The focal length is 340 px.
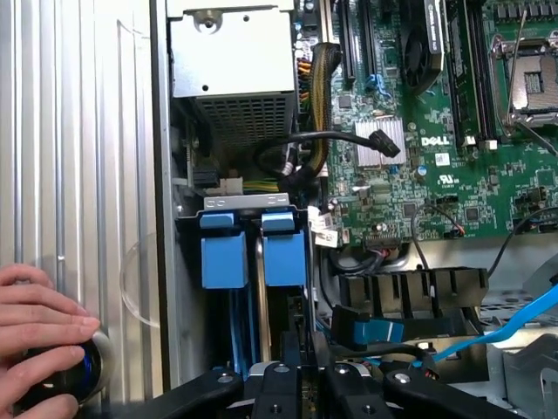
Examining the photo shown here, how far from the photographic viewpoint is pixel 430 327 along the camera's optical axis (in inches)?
6.33

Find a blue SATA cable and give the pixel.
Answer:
(514,319)

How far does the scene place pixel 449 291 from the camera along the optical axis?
23.9 cm

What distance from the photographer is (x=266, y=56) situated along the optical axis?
0.582 ft

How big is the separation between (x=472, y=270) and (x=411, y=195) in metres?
0.099

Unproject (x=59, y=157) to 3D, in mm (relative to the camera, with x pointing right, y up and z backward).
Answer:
(-224, 57, -349)

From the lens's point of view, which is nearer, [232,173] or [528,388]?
[528,388]

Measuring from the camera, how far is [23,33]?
0.359 metres

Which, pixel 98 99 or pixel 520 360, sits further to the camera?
pixel 98 99

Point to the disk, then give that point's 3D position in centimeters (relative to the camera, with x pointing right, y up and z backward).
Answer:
[286,256], at (0.4, -2.2, -17.8)

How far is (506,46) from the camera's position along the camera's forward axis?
32.9 cm

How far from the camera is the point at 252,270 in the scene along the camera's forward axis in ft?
0.625

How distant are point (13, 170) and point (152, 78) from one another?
27.2 centimetres

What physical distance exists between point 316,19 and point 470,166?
20.4cm

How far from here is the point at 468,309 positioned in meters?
0.238

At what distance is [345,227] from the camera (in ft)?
1.043

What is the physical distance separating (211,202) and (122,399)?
0.262m

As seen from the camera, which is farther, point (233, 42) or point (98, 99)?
point (98, 99)

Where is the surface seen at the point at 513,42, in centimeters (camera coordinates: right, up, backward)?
(22.9, 16.7, -33.0)
